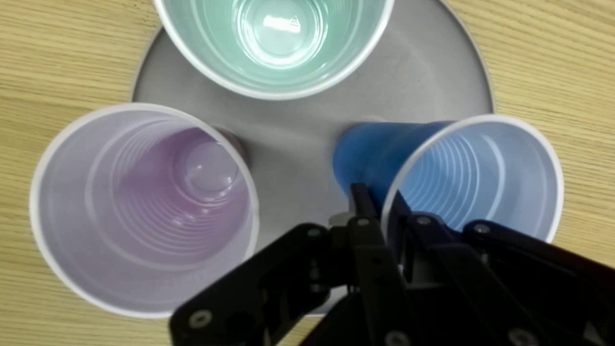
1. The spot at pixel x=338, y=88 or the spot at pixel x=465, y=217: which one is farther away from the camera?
The spot at pixel x=338, y=88
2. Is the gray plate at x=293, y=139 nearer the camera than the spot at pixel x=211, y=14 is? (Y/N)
N
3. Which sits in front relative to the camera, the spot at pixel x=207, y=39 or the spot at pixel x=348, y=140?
The spot at pixel x=207, y=39
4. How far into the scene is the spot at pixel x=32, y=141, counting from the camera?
About 10 inches
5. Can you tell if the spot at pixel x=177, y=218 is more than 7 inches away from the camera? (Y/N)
Y
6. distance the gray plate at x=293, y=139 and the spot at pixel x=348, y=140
About 2 inches
